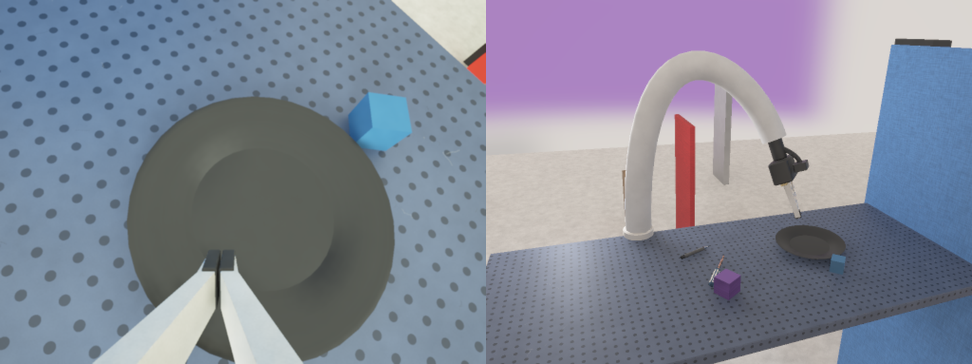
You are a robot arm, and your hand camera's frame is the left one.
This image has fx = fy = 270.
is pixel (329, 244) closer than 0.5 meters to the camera yes
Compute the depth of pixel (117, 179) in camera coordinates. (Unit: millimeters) 215
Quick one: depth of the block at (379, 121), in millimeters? 226
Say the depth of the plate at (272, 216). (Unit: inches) 8.6
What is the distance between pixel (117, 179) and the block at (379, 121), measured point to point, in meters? 0.219
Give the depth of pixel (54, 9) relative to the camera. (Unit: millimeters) 261
